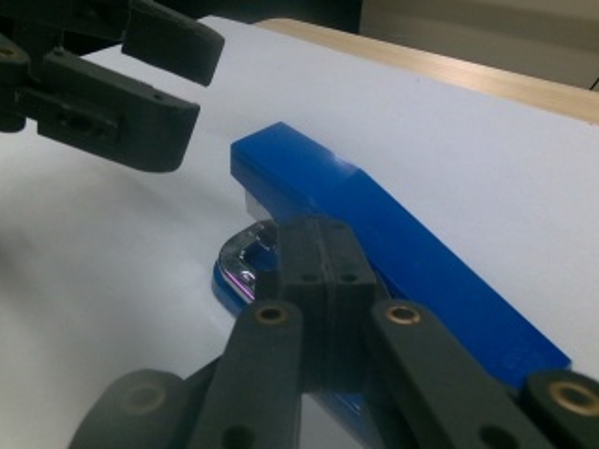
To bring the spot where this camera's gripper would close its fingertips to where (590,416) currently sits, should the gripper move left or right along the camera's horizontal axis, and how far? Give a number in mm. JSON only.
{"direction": "right", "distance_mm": 28}

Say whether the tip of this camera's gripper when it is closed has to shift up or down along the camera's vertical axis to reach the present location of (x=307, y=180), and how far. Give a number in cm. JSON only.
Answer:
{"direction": "up", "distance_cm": 1.9}

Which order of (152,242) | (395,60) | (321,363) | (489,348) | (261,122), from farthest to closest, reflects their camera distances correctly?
(395,60) → (261,122) → (152,242) → (489,348) → (321,363)

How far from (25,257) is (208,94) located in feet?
0.584

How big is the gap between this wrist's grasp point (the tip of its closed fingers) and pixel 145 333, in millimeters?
77

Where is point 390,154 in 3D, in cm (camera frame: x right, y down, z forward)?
(5.0, -3.9, 23.1)

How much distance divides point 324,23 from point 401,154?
37.90 inches

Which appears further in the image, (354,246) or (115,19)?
(115,19)

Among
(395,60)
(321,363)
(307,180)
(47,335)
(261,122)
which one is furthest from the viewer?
(395,60)

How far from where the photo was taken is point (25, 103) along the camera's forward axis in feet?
0.324

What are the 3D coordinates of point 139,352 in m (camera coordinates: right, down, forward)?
(-0.057, 0.046, 0.142)

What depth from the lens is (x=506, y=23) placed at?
119.7cm

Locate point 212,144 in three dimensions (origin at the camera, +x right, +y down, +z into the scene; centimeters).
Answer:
(-5.4, -4.9, 24.7)

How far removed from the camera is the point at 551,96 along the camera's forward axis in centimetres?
32.5

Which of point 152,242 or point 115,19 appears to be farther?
point 152,242

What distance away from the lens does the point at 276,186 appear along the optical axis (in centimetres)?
12.1

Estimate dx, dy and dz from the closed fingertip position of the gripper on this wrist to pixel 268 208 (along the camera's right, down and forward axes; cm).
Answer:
(-1.2, -1.1, 1.6)

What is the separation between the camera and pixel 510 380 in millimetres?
86

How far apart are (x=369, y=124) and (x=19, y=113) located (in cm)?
19.8

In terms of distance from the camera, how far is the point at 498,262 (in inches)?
6.65

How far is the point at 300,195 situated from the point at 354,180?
16 mm

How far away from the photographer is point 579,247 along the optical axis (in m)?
0.173

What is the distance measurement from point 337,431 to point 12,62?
5.15 inches

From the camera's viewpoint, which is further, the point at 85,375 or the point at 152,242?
the point at 152,242

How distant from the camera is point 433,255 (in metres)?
0.108

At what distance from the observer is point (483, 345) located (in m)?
0.097

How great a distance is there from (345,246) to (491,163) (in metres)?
0.169
